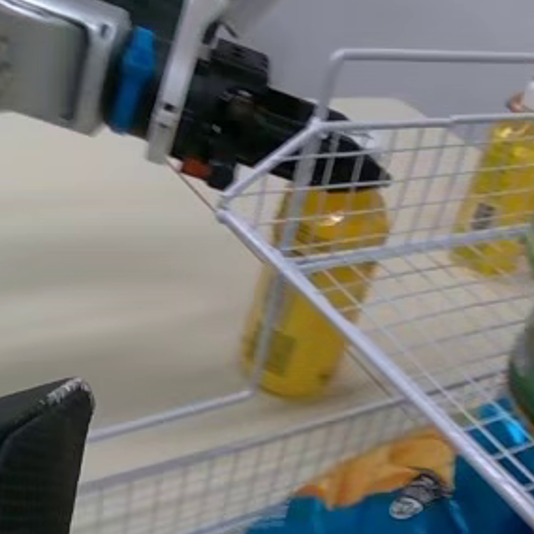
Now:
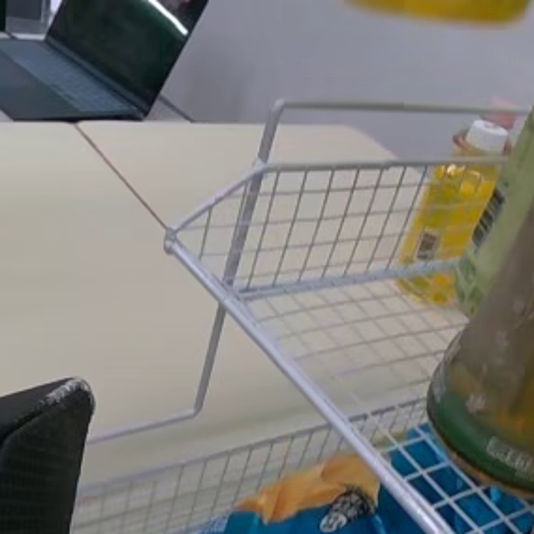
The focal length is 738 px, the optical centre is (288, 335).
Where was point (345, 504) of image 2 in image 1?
[418, 489]
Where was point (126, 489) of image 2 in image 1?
[180, 475]
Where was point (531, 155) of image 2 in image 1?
out of view
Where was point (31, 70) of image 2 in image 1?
hidden
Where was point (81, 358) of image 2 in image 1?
[129, 340]
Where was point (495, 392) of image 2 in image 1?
out of view
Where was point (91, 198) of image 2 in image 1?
[133, 178]
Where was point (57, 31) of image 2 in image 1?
hidden
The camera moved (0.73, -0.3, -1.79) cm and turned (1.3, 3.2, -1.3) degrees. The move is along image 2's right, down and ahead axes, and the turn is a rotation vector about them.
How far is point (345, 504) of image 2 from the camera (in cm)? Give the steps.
Same point in image 1: (418, 489)
Lens distortion: small
Corrected for the turn = (418, 489) rotated by (-1.3, -3.2, 1.3) degrees = (373, 508)
Shift in x = 373 - 345 = 28 px
Pixels from centre = 373 - 288 = 85 px
Depth = (focal length * move right - pixels from centre * move ahead) / shift = (738 * 0.73 - 85 * (-1.79)) / 28 = (538.74 - (-152.15)) / 28 = 690.89 / 28 = 24.7 cm
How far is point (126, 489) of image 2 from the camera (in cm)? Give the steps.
Same point in image 1: (180, 475)
Lens distortion: small
Corrected for the turn = (180, 475) rotated by (-1.3, -3.2, 1.3) degrees = (134, 491)
Shift in x = 134 - 126 = 8 px, too small to triangulate
Depth by eye ≈ 36.5 cm
